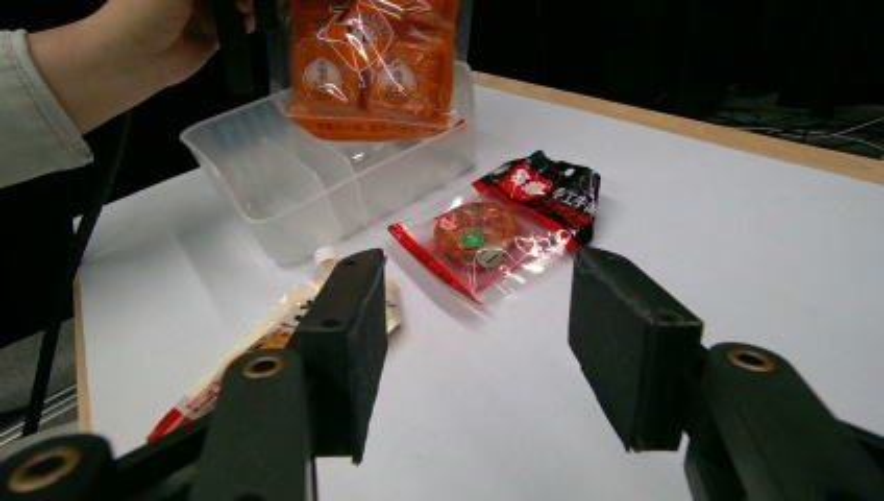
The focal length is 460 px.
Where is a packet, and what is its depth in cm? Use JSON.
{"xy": [488, 241], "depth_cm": 31.2}
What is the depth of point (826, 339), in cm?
23.3
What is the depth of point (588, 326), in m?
0.09
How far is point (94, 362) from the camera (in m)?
0.32
